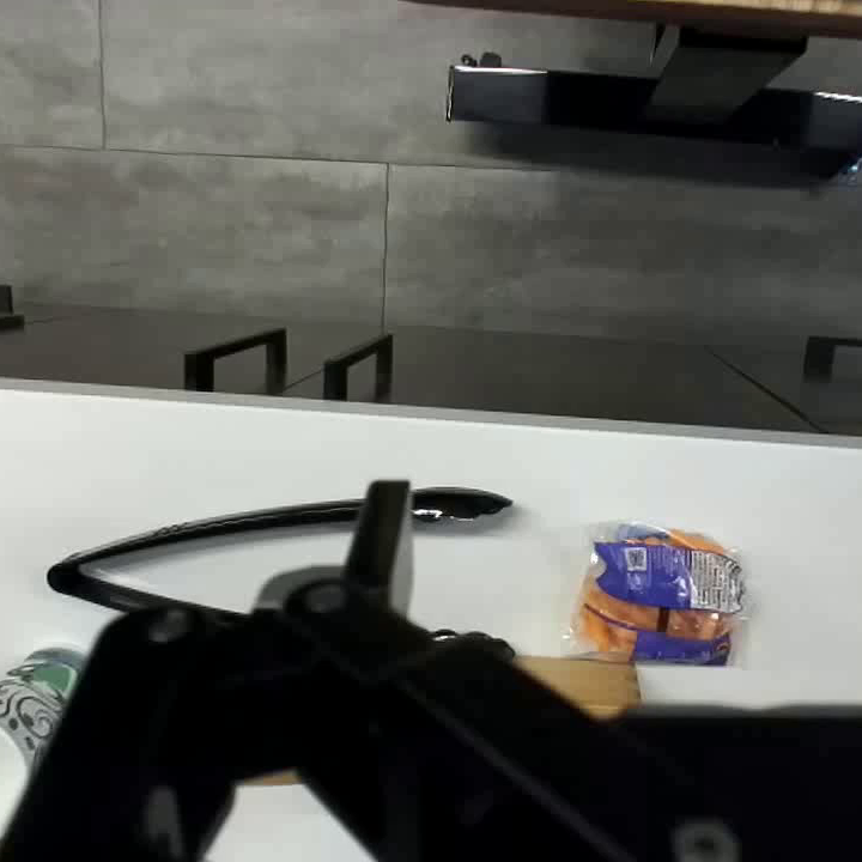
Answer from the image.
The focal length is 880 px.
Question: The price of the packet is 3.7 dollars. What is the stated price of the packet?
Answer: The stated price of the packet is 3.7 dollars.

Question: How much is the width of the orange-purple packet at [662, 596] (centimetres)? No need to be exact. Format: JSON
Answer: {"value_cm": 10}

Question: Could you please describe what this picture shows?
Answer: A black gripper is seen above a white countertop holding black tongs, a clear packet with orange contents and a patterned cup, with dark cabinet handles and a grey tiled floor beyond.

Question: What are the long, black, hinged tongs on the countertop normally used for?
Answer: Gripping and turning food

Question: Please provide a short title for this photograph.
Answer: Robot Gripper Above a White Counter

